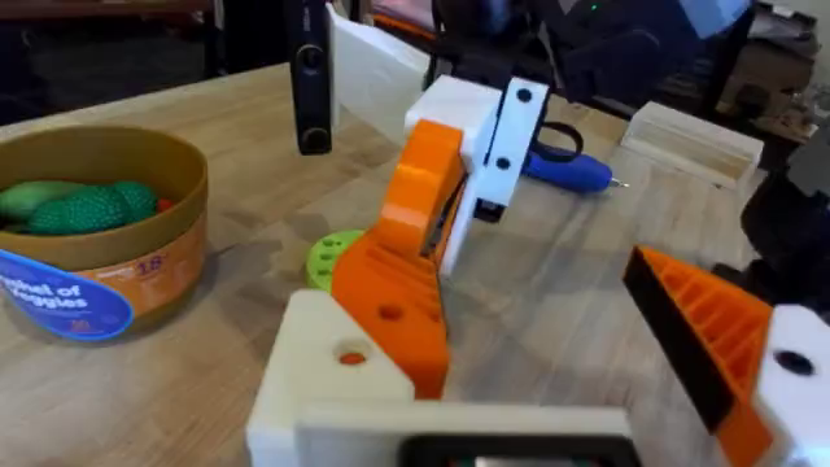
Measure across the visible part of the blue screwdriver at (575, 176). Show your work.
True size ≈ 4.5 cm
Endpoints: (571, 189), (583, 155)
Size in pixels = √((583 - 571)² + (189 - 155)²) = 36 px
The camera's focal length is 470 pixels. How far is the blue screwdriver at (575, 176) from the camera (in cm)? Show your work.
Distance = focal length · true size / size in pixels = 470 · 4.5 / 36 = 58.8 cm
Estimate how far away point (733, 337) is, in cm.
12.5
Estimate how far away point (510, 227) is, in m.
0.527
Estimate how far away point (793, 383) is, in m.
0.103
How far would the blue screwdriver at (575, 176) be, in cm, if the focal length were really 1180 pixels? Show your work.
Distance = focal length · true size / size in pixels = 1180 · 4.5 / 36 = 147.5 cm
